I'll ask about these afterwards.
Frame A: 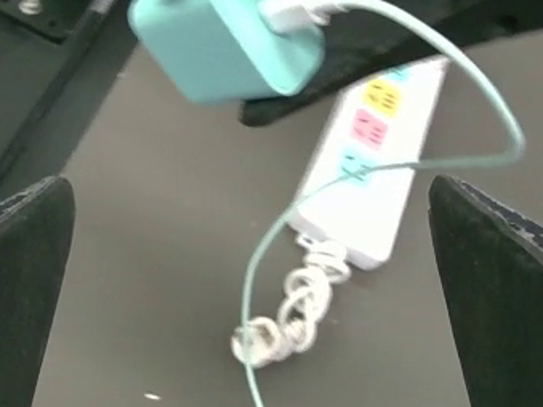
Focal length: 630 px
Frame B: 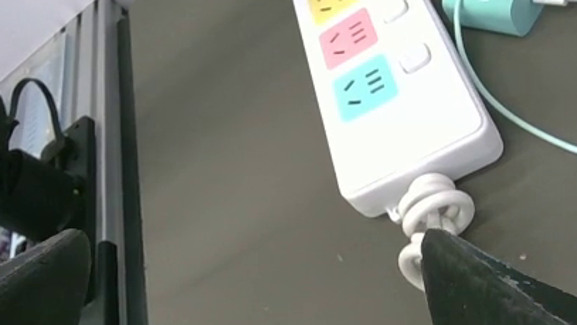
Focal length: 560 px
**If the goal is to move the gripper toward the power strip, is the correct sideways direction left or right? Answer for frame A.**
right

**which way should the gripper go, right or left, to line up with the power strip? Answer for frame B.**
right

